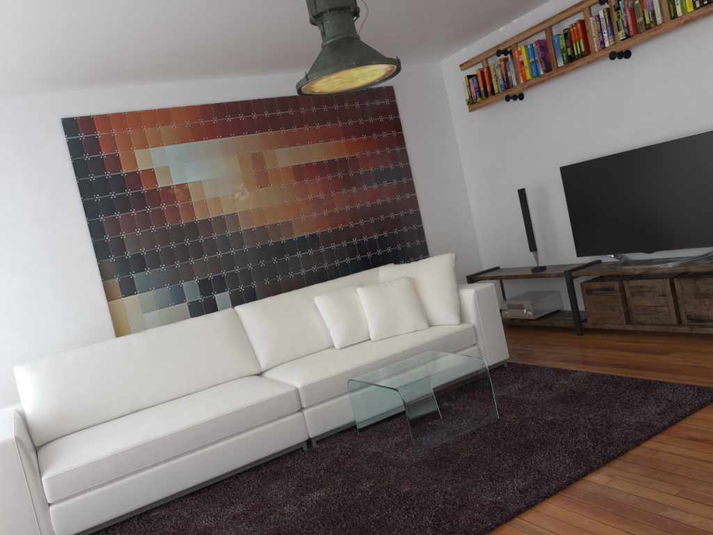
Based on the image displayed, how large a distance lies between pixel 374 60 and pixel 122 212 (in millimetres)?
2274

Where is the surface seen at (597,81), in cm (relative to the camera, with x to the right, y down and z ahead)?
(174, -134, 447)

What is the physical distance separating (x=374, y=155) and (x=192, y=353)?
99.8 inches

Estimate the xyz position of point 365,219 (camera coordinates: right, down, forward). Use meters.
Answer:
(0.08, -0.42, 5.35)

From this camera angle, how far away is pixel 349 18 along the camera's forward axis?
3.23m

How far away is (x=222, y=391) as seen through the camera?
3.57m

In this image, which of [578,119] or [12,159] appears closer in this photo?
[12,159]

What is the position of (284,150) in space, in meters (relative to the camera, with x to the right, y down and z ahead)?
(-0.58, -0.95, 5.00)

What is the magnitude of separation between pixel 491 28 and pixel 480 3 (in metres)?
0.76

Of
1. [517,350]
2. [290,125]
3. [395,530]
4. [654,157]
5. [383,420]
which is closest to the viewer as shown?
[395,530]

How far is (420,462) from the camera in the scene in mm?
2931

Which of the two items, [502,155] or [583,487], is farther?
[502,155]

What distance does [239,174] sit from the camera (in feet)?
15.8

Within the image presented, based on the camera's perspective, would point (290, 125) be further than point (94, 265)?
Yes

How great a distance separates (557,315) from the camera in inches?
201

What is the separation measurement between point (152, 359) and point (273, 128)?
2193 millimetres

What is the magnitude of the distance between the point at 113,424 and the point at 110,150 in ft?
6.55

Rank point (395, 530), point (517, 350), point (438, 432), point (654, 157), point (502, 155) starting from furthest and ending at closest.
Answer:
point (502, 155) → point (517, 350) → point (654, 157) → point (438, 432) → point (395, 530)

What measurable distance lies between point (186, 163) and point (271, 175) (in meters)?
0.68

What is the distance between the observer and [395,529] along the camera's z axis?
235cm

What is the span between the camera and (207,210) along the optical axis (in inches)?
184

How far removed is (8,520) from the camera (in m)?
2.72

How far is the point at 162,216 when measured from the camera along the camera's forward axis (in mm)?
4503
